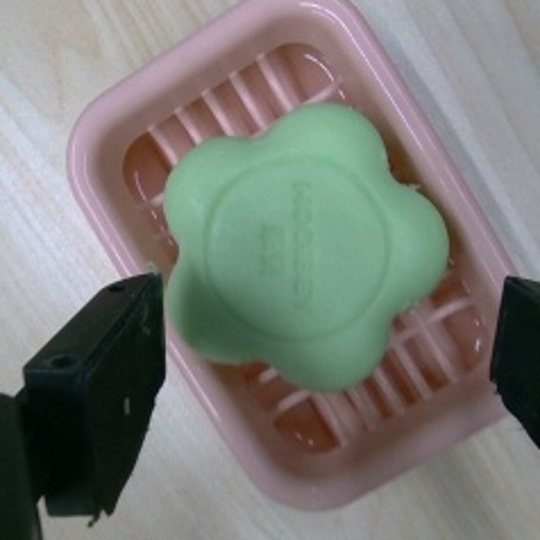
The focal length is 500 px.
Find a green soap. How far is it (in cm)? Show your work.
Position in the image: (311, 239)
Endpoints: (207, 141), (377, 363)
Size in pixels = √((377 − 207)² + (363 − 141)²) = 280 px
Physical size ≈ 6.1 cm
Distance = focal length × physical size ÷ size in pixels = 500 × 6.1 ÷ 280 = 10.9 cm
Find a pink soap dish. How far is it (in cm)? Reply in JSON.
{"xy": [289, 53], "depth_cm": 13.4}
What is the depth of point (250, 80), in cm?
13.5
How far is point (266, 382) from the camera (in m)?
0.140
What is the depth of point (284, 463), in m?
0.130
